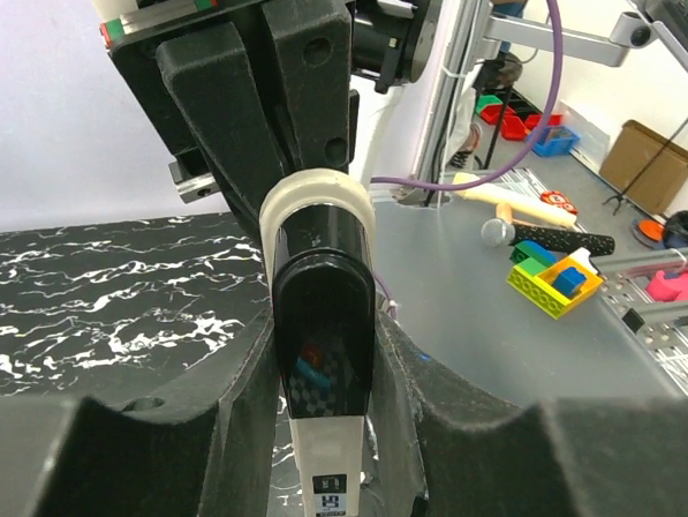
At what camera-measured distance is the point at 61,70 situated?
595mm

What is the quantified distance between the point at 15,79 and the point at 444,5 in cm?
60.6

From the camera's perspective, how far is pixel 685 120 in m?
2.08

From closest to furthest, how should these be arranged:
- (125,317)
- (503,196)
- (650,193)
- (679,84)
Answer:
1. (125,317)
2. (503,196)
3. (679,84)
4. (650,193)

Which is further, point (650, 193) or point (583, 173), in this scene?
point (583, 173)

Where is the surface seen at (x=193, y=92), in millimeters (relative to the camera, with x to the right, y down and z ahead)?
(-38, -42, 112)

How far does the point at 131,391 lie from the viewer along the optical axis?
0.53m

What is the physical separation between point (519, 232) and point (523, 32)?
31.0 centimetres

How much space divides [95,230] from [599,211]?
228.2 cm

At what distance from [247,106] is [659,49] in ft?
8.83

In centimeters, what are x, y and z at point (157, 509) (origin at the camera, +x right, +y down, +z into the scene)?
(-1.7, 2.3, 4.0)

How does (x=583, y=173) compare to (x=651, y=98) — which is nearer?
(x=651, y=98)

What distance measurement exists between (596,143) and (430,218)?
7.111 feet

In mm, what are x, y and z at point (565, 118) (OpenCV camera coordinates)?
(1313, -830, 2706)

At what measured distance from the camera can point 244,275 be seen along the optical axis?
68.8 cm

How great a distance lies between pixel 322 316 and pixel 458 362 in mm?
532

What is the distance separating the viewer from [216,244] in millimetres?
731

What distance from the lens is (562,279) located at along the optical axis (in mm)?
705

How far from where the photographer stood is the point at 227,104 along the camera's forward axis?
4.68 inches

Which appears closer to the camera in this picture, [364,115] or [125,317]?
[364,115]

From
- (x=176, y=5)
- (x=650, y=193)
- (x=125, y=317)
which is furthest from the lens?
(x=650, y=193)

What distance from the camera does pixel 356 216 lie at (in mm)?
145

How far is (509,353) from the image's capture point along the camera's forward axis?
2.089ft
